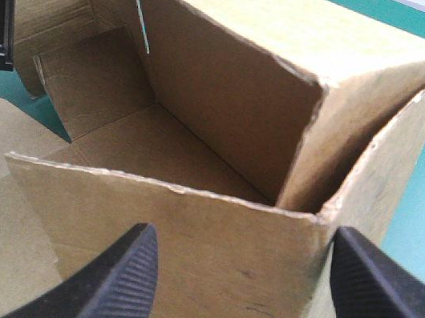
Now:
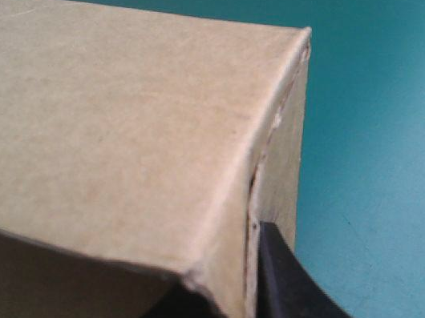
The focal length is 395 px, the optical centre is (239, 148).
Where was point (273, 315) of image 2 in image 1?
on the gripper
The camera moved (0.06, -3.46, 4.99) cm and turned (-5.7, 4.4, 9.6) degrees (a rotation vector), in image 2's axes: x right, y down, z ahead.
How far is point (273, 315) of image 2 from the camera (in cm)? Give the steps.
Same point in image 1: it moves with the camera, so can't triangulate
Depth ≈ 7.3 cm
